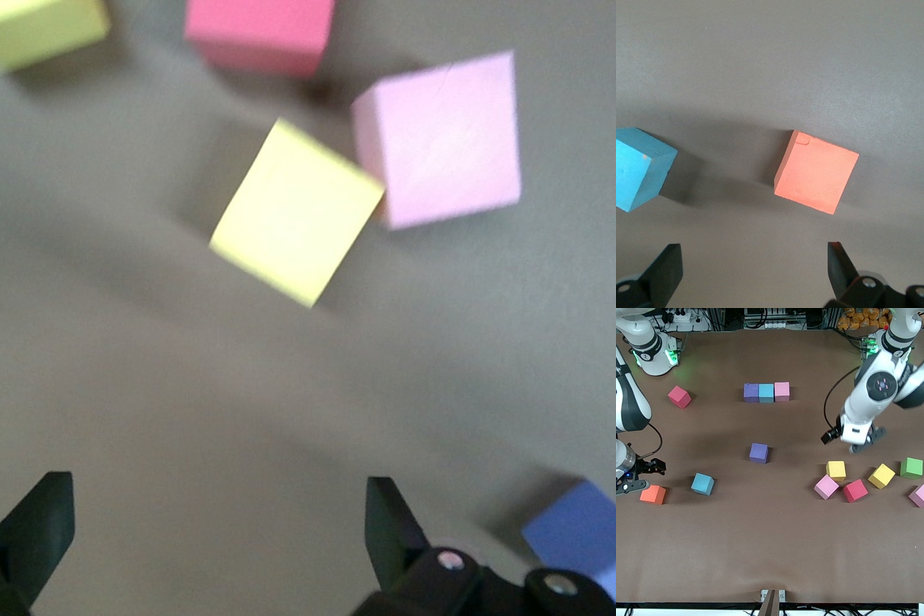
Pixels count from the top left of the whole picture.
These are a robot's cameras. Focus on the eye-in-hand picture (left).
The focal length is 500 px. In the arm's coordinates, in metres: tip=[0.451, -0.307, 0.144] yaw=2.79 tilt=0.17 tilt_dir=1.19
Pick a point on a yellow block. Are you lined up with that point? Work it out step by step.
Yellow block: pixel (295, 213)
Where the gripper would land: (235, 352)
Offset right in the picture ≈ 0.032 m
Offset up in the picture ≈ 0.087 m
Picture right, in the arm's axes = (cos(yaw), sin(yaw)) = (cos(2.79), sin(2.79)) = (-0.939, 0.344)
Picture up, in the arm's axes = (-sin(yaw), cos(yaw)) = (-0.344, -0.939)
Move = offset right * picture right + offset up * picture up = 0.032 * (-0.939, 0.344) + 0.087 * (-0.344, -0.939) = (-0.060, -0.071) m
Goal = tip + move = (0.451, -0.307) + (-0.060, -0.071) = (0.391, -0.378) m
Distance to move = sqrt((-0.060)^2 + (-0.071)^2) = 0.093 m
Lined up (within 0.02 m)? 0.093 >= 0.02, so no
